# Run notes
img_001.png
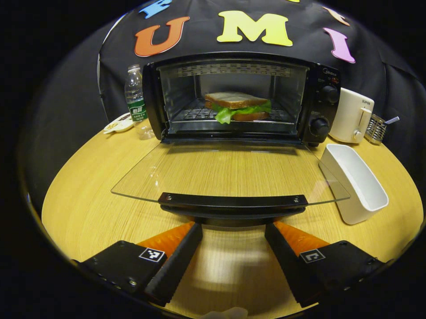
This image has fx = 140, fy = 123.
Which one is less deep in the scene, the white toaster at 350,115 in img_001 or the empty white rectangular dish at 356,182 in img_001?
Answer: empty white rectangular dish
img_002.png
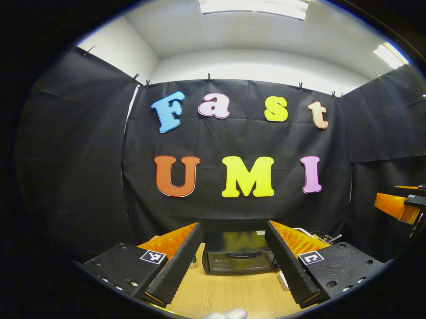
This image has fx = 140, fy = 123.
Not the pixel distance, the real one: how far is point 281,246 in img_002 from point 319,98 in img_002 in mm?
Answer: 1384
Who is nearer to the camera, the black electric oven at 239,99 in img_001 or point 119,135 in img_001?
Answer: black electric oven at 239,99 in img_001
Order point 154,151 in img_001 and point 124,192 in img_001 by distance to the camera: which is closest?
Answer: point 124,192 in img_001
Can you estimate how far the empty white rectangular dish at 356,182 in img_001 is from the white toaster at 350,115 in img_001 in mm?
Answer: 185
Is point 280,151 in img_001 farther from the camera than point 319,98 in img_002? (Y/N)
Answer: N
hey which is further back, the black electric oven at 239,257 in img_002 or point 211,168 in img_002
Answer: point 211,168 in img_002
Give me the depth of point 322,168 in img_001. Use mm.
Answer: 175
